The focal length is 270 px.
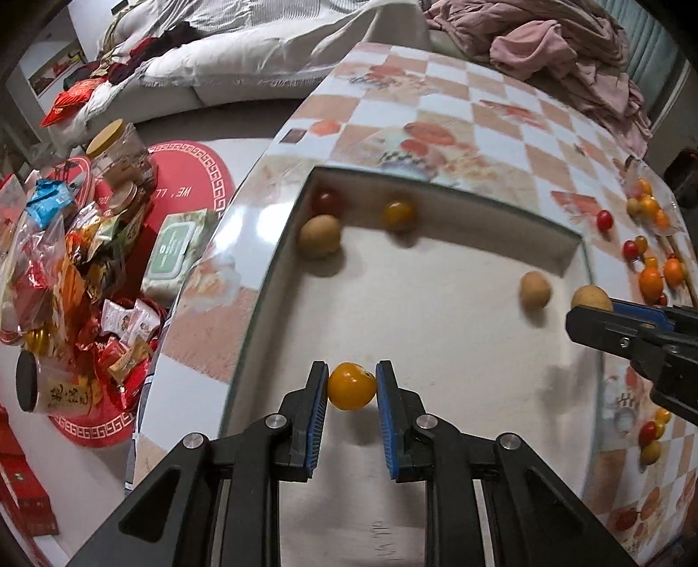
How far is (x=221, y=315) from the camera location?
16.5 centimetres

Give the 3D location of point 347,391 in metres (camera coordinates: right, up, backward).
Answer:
(-0.001, -0.044, -0.107)

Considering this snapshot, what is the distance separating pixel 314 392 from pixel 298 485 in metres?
0.075

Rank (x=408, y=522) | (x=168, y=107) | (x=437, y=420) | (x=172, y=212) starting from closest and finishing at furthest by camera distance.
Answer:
(x=437, y=420), (x=408, y=522), (x=172, y=212), (x=168, y=107)

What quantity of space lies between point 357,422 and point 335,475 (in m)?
0.033

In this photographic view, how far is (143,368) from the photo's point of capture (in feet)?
0.927

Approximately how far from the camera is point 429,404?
13.6 cm

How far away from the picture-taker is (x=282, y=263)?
15.1 cm

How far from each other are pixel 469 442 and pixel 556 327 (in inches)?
5.64

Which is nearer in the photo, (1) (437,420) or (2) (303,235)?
(1) (437,420)

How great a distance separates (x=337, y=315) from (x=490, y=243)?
0.123 metres

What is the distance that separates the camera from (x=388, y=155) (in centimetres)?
22.2

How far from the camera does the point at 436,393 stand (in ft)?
0.455

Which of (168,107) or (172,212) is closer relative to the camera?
(172,212)

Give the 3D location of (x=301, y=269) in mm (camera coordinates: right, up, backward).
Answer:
(-31, 9, -174)

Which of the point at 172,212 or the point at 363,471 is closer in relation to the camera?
the point at 363,471

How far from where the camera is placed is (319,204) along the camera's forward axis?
7.01 inches

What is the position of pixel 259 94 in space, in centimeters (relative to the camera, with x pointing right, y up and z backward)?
(-37.4, 79.7, -91.1)

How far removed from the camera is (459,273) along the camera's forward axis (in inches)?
6.76

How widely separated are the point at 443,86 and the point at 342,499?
44.9 cm

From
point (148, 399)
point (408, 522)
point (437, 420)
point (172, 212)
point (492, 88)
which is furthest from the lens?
point (172, 212)

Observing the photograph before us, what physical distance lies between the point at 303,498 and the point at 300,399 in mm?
77

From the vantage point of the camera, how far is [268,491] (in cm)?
4.8
